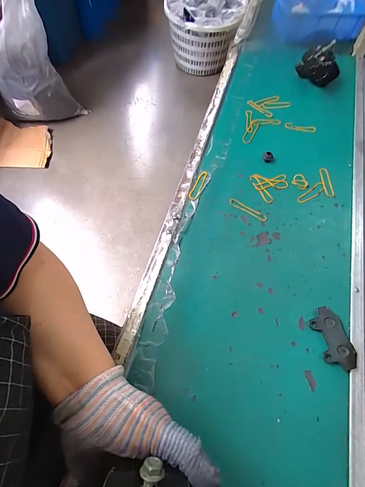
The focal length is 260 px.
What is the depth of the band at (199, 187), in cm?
42.5
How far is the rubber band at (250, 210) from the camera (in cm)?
40.6
